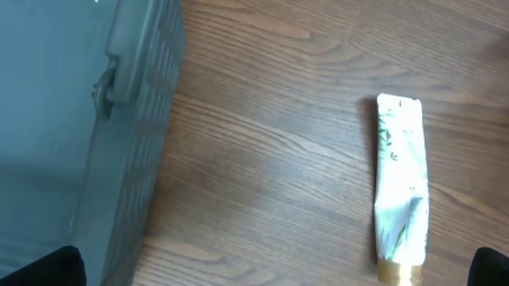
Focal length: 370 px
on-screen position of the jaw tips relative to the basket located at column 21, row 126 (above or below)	below
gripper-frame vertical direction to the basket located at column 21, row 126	down
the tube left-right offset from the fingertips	right 14.5 centimeters
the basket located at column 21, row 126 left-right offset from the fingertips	left 27.5 centimeters
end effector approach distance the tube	26.6 centimeters
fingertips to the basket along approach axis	29.4 centimeters
